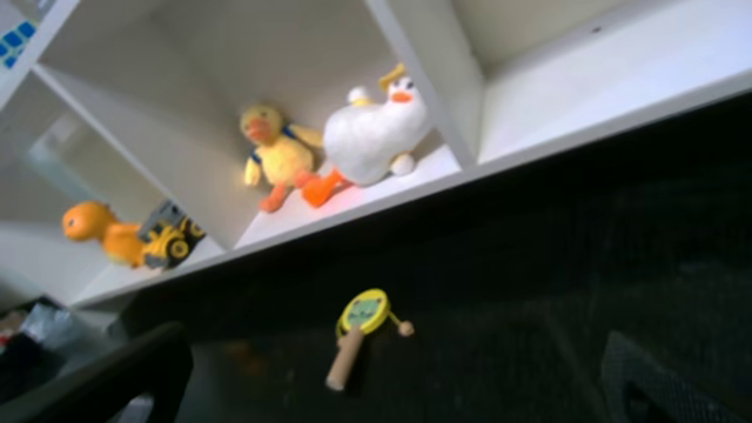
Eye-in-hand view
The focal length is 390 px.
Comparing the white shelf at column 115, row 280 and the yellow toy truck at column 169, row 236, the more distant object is the white shelf.
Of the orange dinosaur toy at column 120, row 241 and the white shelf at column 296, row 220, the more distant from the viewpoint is the orange dinosaur toy.
